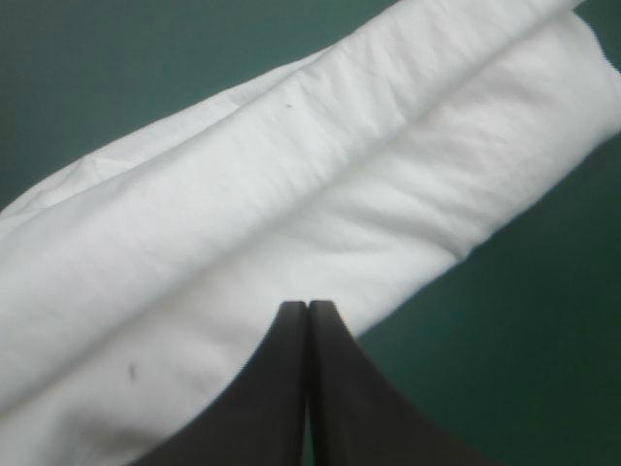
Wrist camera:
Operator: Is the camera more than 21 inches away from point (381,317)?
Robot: no
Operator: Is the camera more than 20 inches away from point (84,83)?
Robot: no
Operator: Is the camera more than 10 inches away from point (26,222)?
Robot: no
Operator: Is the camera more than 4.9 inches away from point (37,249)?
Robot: yes
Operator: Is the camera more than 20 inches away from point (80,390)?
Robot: no
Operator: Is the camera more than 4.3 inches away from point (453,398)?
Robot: yes
